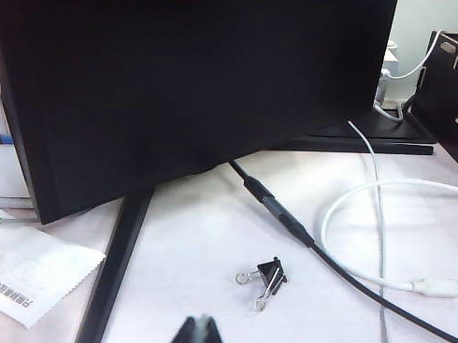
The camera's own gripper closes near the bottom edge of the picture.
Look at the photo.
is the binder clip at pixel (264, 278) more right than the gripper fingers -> Yes.
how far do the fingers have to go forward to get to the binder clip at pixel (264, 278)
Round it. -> Approximately 16 centimeters.
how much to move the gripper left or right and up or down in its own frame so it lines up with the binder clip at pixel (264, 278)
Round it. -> Right by 2 centimeters; down by 14 centimeters.
